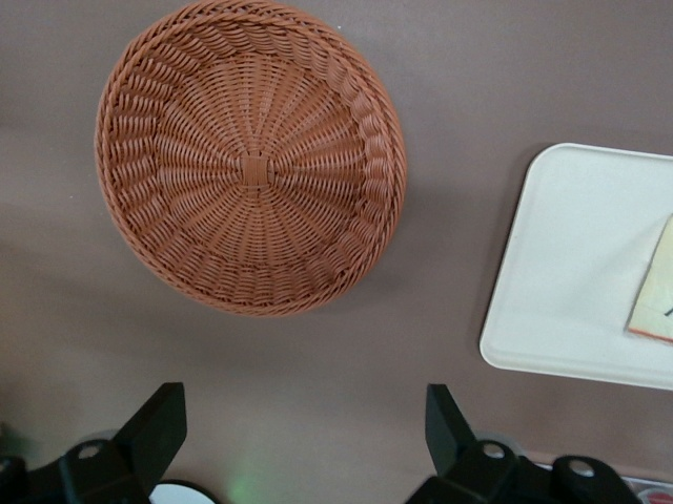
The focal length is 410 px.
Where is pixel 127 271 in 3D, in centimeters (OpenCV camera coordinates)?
(-25.3, 1.7, 48.5)

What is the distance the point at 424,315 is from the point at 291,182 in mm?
219

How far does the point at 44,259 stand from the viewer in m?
0.486

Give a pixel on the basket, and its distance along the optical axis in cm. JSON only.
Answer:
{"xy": [251, 169], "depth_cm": 41.7}

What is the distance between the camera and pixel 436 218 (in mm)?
441

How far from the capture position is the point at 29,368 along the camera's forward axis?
1.788ft

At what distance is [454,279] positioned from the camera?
46.5 centimetres

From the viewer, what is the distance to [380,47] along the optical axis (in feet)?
1.262

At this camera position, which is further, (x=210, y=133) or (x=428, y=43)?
(x=210, y=133)

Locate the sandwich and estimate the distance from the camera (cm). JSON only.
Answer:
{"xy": [654, 284], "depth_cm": 45.2}

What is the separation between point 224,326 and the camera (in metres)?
0.505

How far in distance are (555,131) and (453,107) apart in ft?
0.344

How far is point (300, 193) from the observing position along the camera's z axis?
42.5cm

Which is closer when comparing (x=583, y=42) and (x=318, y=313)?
(x=583, y=42)

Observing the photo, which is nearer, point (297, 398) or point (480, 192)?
point (480, 192)

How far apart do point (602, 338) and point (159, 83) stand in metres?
0.555

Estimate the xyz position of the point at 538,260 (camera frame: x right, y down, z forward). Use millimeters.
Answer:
(221, 4, 450)

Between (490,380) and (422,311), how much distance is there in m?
0.133

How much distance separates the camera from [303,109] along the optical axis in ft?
1.297

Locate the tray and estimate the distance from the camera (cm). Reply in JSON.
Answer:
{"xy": [572, 273], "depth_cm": 45.4}
